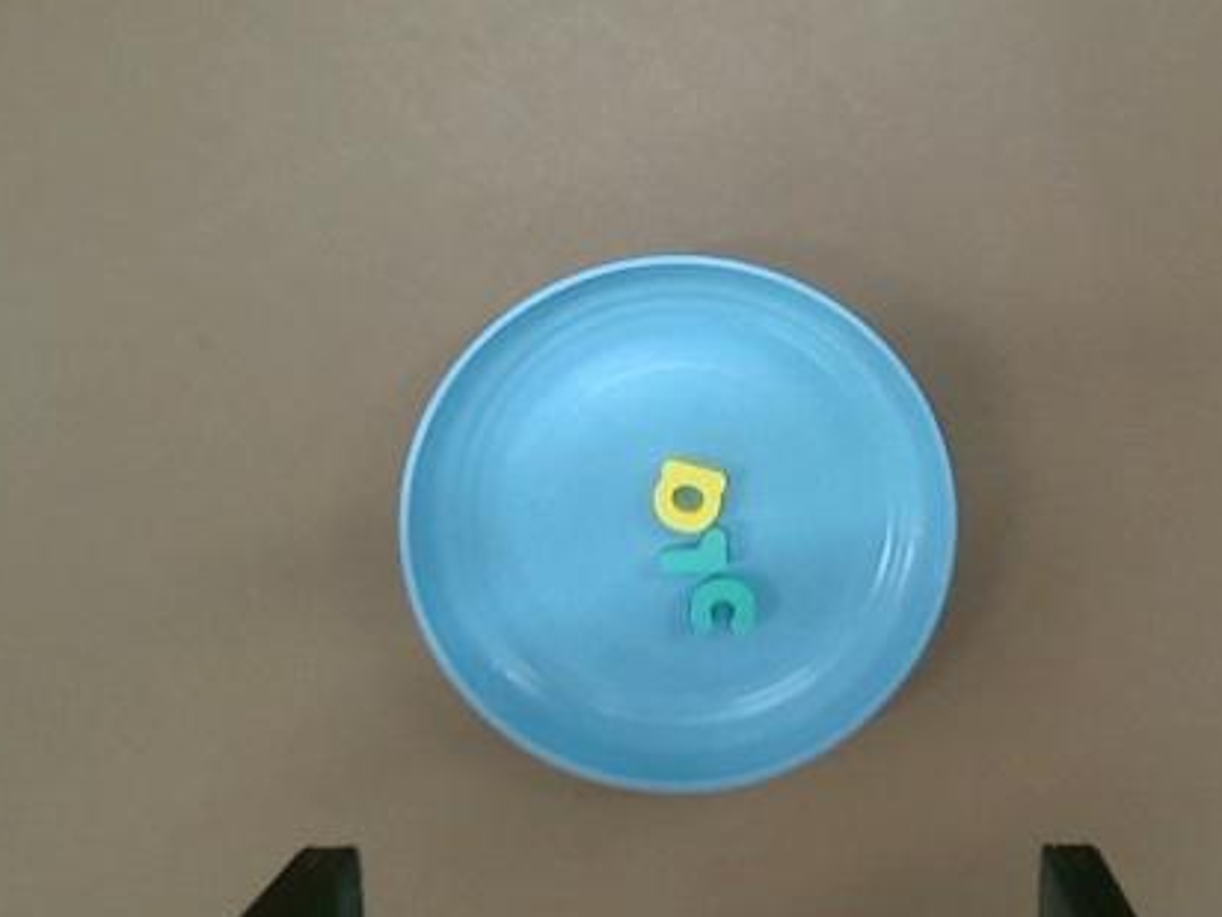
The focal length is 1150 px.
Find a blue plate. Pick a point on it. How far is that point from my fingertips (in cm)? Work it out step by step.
Where the fingertips would meet: at (705, 869), depth ≈ 16.4 cm
Blue plate: at (639, 363), depth ≈ 41.7 cm
Ahead = object depth − fingertip depth = 41.7 − 16.4 = 25.3 cm
Right of the fingertips ≈ -4.0 cm
Down from the fingertips ≈ -8.8 cm
Total distance = √(ahead² + right² + down²) = √(25.3² + (-4.0)² + (-8.8)²) = 27.1 cm
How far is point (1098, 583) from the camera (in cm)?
45.2
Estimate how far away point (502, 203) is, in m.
0.408
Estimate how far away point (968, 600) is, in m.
0.449
